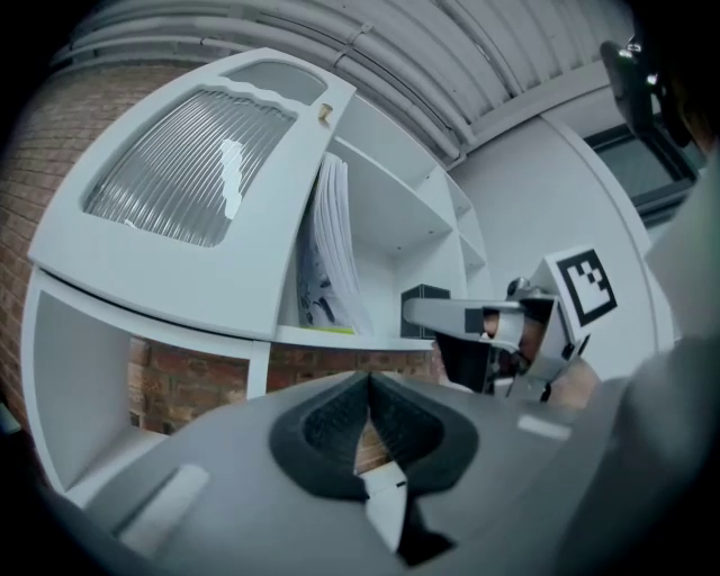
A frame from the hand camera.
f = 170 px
Is the surface at (215, 306) further away from the camera than the surface at (393, 136)? Return JSON. -> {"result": false}
Okay, the surface at (227, 350) versus the surface at (496, 171): which one's closer to the camera? Return JSON. -> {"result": "surface at (227, 350)"}
How long would a straight line from the surface at (227, 350) to the surface at (464, 273) be (cm)? Return JSON. -> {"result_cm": 49.2}
Depth order question: does the surface at (365, 164) come after the surface at (464, 273) going away from the camera? Return JSON. -> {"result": false}
How much distance separates the camera from the surface at (403, 273) (cm)? Return JSON. -> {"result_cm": 56.8}
